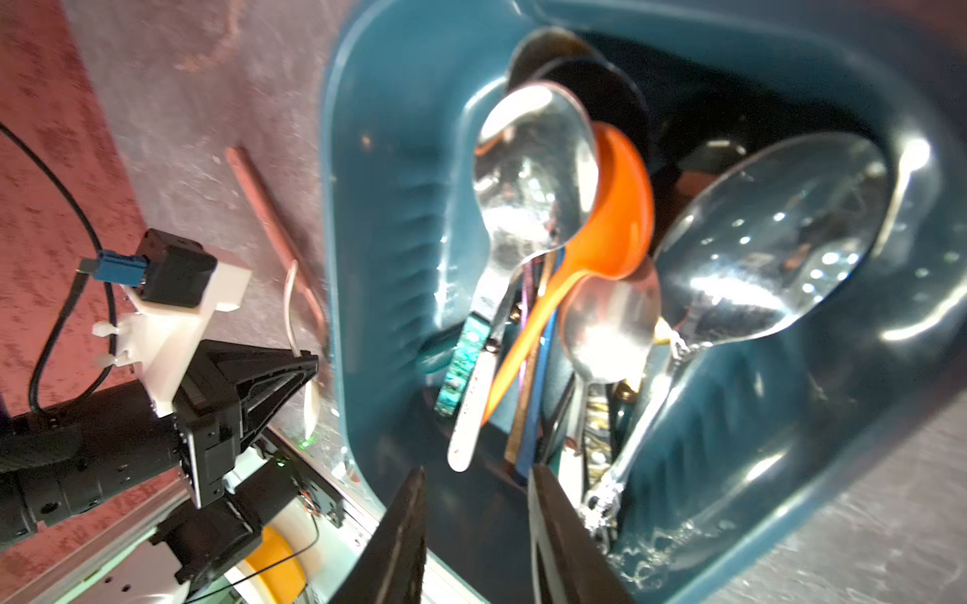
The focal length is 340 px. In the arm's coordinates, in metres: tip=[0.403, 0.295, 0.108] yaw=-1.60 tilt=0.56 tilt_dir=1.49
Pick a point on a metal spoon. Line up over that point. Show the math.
Metal spoon: at (609, 311)
Where the gripper would land: (582, 333)
Error right in the image ≈ 0.017 m
Error up in the image ≈ 0.034 m
Image right, in the arm's axes = (cos(yaw), sin(yaw)) = (cos(-1.60), sin(-1.60)) = (-0.029, -1.000)
Image up, in the arm's axes = (-sin(yaw), cos(yaw)) = (1.000, -0.029)
Move = error right × image right + error up × image up = 0.017 × (-0.029, -1.000) + 0.034 × (1.000, -0.029) = (0.034, -0.018) m
Goal = tip + move = (0.403, 0.295) + (0.034, -0.018) = (0.437, 0.277) m
Distance to move = √(0.034² + (-0.018)²) = 0.038 m
Already lined up (within 0.02 m)? 0.038 ≥ 0.02, so no
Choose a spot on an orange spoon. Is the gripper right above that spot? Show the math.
Orange spoon: at (606, 250)
Where the gripper would land: (582, 333)
Error right in the image ≈ 0.013 m
Error up in the image ≈ 0.053 m
Image right, in the arm's axes = (cos(yaw), sin(yaw)) = (cos(-1.60), sin(-1.60)) = (-0.029, -1.000)
Image up, in the arm's axes = (-sin(yaw), cos(yaw)) = (1.000, -0.029)
Move = error right × image right + error up × image up = 0.013 × (-0.029, -1.000) + 0.053 × (1.000, -0.029) = (0.053, -0.015) m
Goal = tip + move = (0.403, 0.295) + (0.053, -0.015) = (0.456, 0.280) m
Distance to move = √(0.053² + (-0.015)²) = 0.055 m
Lined up (within 0.02 m)? 0.055 ≥ 0.02, so no
